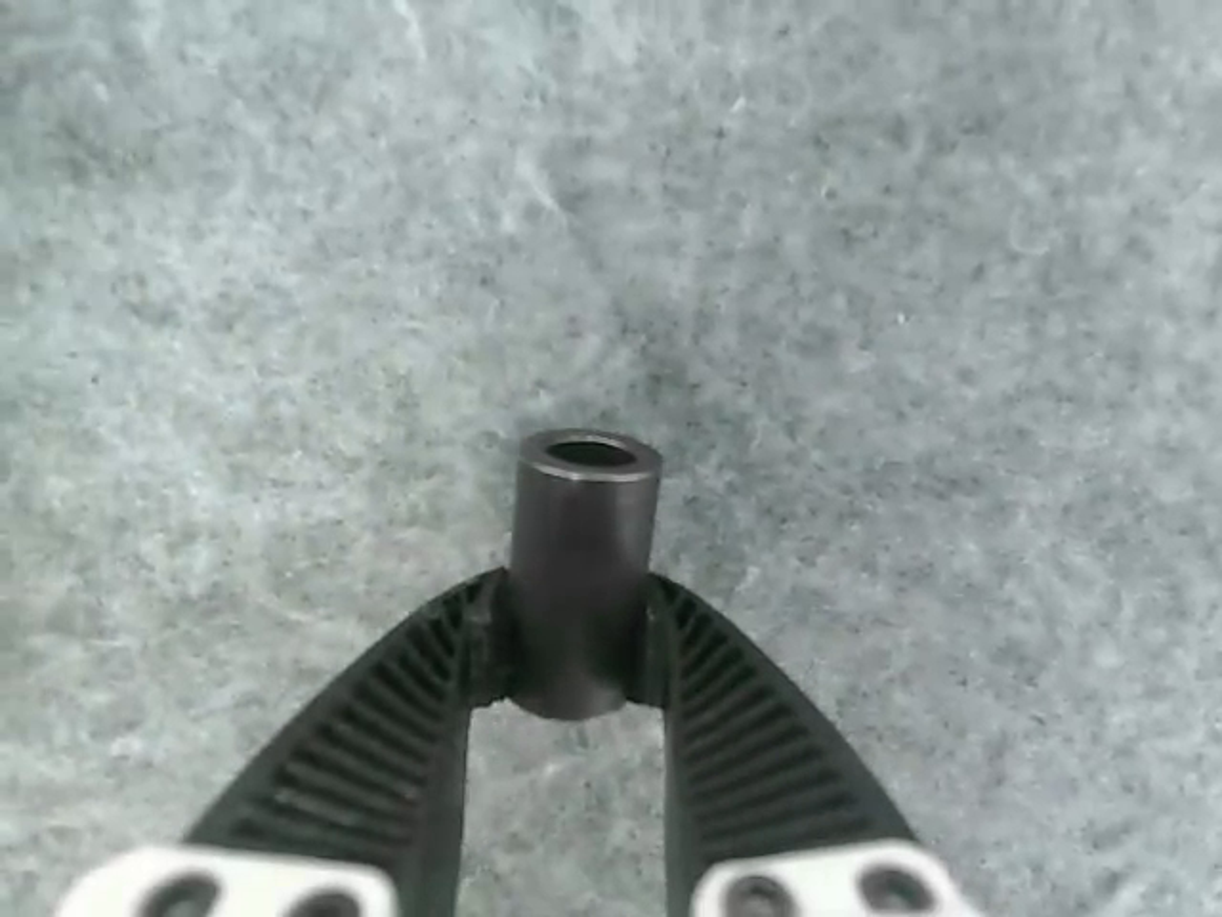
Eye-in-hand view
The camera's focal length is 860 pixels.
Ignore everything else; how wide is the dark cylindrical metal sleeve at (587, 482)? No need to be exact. about 2cm
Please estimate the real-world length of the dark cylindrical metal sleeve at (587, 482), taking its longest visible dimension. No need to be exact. about 4cm
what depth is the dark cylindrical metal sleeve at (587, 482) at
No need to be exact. about 11cm
